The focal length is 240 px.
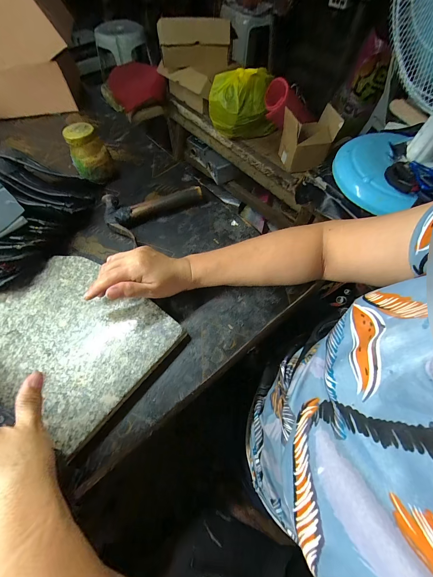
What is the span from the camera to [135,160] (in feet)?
1.840

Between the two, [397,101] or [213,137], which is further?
[213,137]

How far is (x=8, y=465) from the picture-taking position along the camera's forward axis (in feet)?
0.596

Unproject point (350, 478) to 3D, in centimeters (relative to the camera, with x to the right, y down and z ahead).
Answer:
(9.8, 14.0, 18.0)

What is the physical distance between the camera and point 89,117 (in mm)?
657

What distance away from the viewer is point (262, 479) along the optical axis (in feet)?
1.196

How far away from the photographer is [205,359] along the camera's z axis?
33.9 centimetres

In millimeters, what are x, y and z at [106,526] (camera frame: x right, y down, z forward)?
(-352, 765, 786)

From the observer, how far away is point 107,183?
1.672ft

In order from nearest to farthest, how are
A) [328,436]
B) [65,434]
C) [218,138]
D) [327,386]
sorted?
[328,436]
[327,386]
[65,434]
[218,138]

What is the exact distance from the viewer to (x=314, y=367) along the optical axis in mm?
301

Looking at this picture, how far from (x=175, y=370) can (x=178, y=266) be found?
144 mm

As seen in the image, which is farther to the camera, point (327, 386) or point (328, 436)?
point (327, 386)

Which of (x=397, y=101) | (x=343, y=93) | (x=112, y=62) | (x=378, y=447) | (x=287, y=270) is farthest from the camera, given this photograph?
(x=112, y=62)

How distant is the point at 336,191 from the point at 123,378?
634 mm

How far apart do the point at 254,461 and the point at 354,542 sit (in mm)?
257

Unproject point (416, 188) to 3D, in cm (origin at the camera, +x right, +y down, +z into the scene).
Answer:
(43.7, -21.8, 53.4)

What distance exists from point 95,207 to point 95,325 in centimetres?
25.8

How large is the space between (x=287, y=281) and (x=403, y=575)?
0.944 feet

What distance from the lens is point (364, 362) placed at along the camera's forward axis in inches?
9.06

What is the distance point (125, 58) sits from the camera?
65.45 inches

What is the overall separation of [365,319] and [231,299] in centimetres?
18.0

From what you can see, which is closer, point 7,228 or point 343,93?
point 7,228
